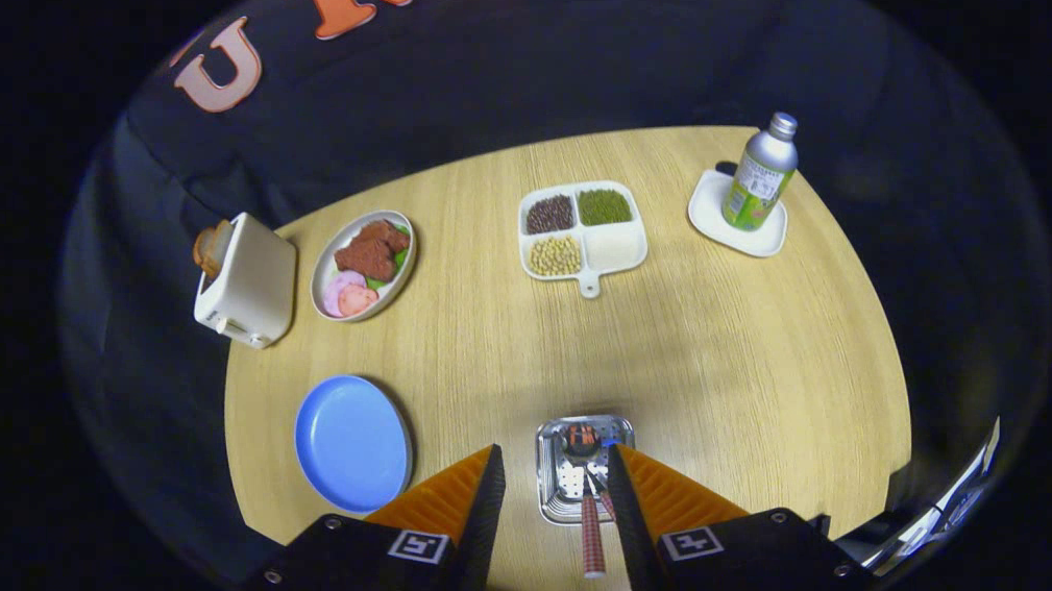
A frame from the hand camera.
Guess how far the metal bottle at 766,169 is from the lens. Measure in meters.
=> 0.261 m
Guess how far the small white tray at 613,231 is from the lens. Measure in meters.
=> 0.402 m
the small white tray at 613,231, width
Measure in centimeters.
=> 15.5 cm
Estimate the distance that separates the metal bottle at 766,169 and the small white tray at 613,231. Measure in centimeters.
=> 20.3 cm
